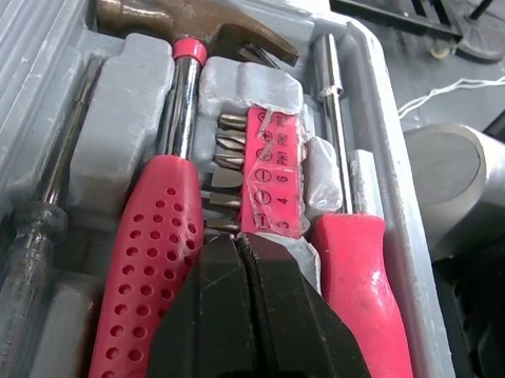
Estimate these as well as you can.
Which is at a greater distance from the camera, the hammer near (176, 12) or the pink-handled screwdriver near (367, 280)?
hammer
Quick check: the bit holder near (267, 171) wider than 0.03 metres? (yes/no)
No.
Can you tell how far the bit holder near (267, 171) is from the camera? Answer in m. Just the number.
0.120
